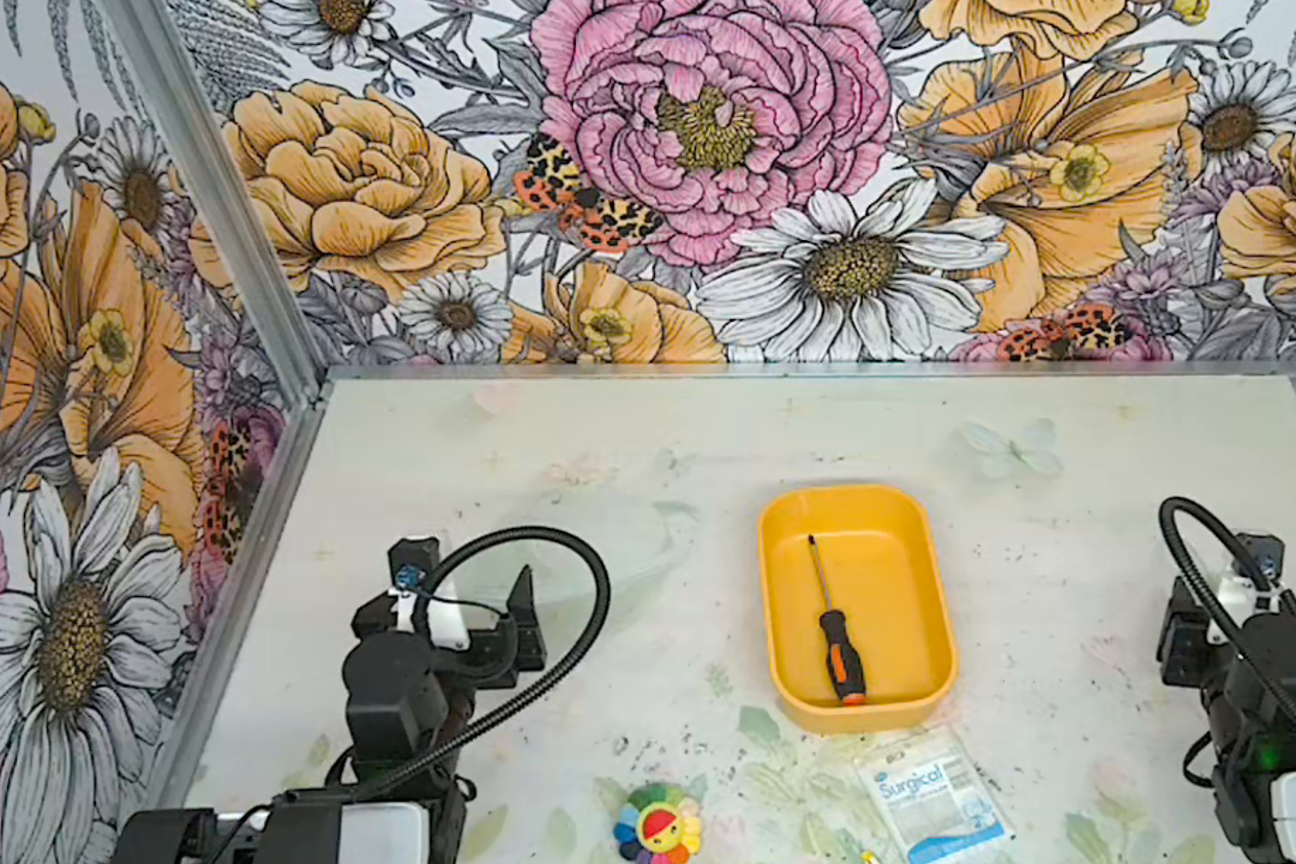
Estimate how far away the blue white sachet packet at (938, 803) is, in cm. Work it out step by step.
Actual span ≈ 9.8 cm
Edge pixels: (911, 749), (965, 857)
Span in pixels = √((965 − 911)² + (857 − 749)²) = 121 px
Focal length ≈ 1070 px
Distance from the camera = focal length × actual span ÷ span in pixels = 1070 × 9.8 ÷ 121 = 86.7 cm
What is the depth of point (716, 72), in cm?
99.7
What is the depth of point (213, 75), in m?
0.997
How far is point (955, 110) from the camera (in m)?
1.030
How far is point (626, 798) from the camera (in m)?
0.903
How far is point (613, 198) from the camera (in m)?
1.100
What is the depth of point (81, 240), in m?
0.874
